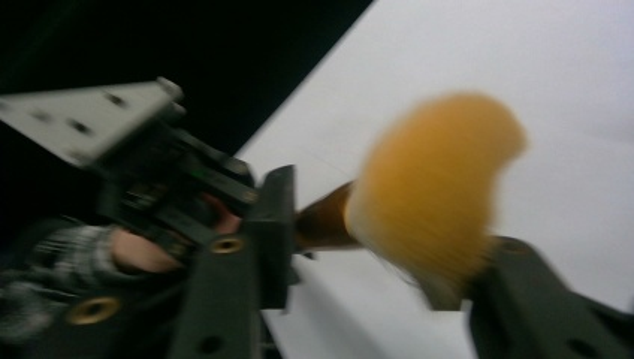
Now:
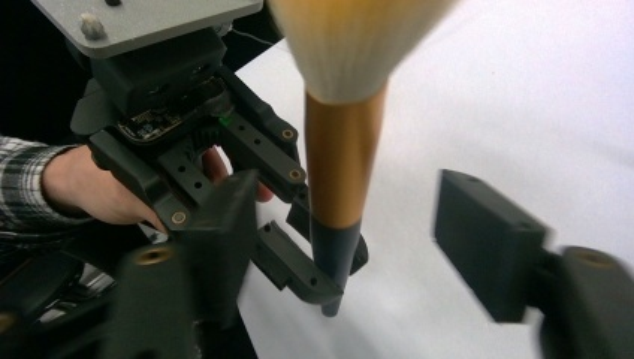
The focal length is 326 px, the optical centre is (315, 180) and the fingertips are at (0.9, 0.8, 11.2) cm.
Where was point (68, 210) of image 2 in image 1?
[128, 270]
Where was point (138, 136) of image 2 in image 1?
[139, 204]
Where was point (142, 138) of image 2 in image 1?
[143, 205]
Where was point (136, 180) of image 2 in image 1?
[143, 234]
